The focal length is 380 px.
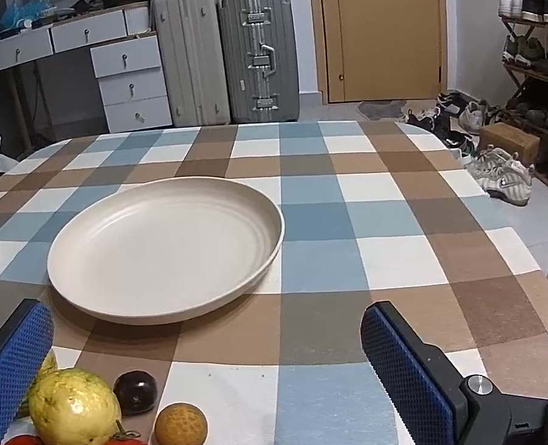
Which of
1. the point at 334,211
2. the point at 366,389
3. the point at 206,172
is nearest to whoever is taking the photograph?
the point at 366,389

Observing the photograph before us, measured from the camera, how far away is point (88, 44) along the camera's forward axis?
1.51 m

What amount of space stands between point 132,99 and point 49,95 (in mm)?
785

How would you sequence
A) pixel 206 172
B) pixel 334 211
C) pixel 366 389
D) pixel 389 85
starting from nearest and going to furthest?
pixel 366 389
pixel 334 211
pixel 206 172
pixel 389 85

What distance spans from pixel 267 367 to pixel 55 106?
241.1 cm

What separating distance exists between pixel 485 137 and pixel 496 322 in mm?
1363

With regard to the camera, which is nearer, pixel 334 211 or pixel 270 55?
pixel 334 211

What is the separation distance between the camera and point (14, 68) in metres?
1.67

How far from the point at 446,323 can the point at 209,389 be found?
0.16 m

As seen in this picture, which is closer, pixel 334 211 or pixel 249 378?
pixel 249 378

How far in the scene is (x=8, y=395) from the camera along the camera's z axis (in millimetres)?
67

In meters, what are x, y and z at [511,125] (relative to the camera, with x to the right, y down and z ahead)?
(1.083, -0.402, 1.388)

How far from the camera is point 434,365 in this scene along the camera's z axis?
0.08 m

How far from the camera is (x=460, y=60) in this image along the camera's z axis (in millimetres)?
2107

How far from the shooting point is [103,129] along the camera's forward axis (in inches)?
80.66

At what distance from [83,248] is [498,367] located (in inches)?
13.55

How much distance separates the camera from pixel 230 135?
1.859 ft

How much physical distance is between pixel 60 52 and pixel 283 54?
1.11m

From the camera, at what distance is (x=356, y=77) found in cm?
222.4

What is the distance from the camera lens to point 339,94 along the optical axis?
7.488 feet

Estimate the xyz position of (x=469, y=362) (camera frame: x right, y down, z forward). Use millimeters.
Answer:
(126, 87, 202)

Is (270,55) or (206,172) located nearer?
(206,172)

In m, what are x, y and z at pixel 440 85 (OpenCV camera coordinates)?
(1.177, -0.900, 2.273)
